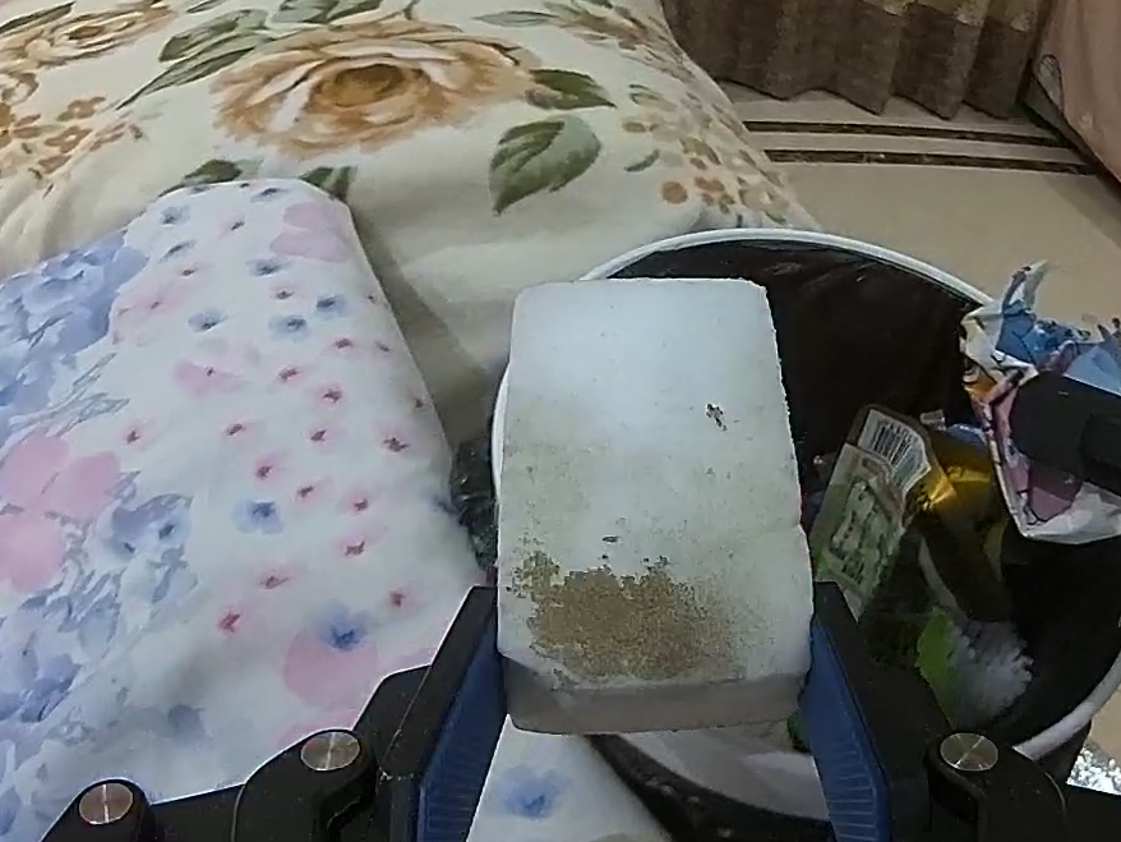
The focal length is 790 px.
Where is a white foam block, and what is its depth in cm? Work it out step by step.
Pixel: (653, 535)
Edges: (499, 508), (800, 503)
Size in the image = sqrt((800 - 499)^2 + (508 - 503)^2) = 301 px
Physical size: about 4.6 cm
Distance from the camera = focal length * physical size / size in the image = 790 * 4.6 / 301 = 12.1 cm
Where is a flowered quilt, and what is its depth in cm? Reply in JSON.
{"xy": [120, 512], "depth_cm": 21.5}
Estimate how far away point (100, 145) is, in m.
0.37
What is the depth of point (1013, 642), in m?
0.24
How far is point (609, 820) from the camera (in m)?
0.17
